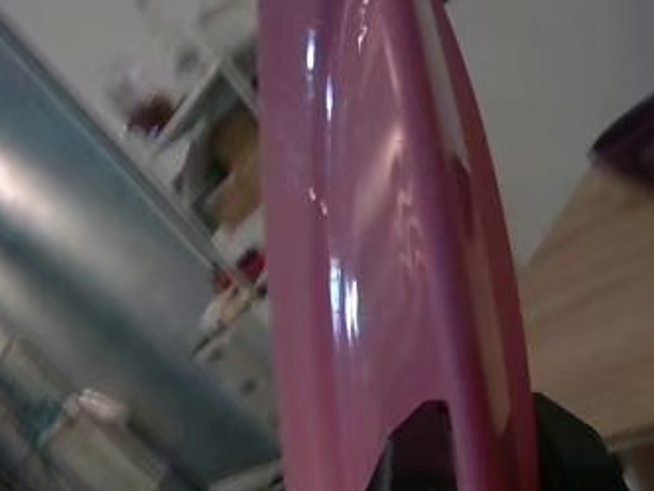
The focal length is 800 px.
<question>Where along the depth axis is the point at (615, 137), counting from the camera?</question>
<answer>0.652 m</answer>
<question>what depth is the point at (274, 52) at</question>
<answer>0.195 m</answer>
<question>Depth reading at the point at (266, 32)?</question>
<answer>0.198 m</answer>
